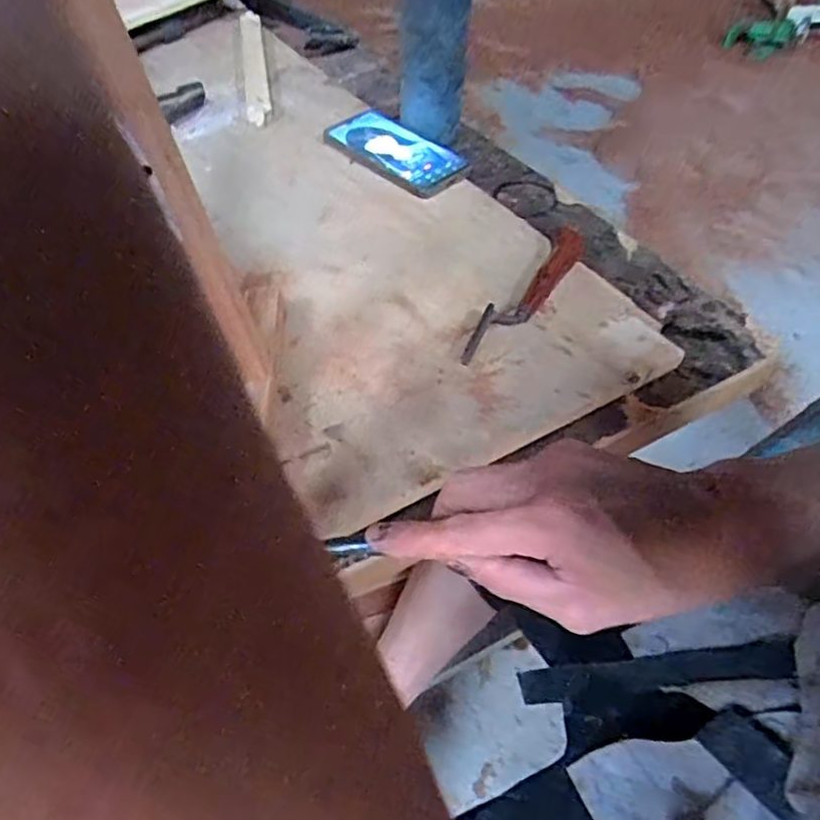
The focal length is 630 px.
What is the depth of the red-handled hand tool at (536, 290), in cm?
54.3
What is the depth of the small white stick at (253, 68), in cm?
84.6
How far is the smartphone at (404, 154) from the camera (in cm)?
69.8
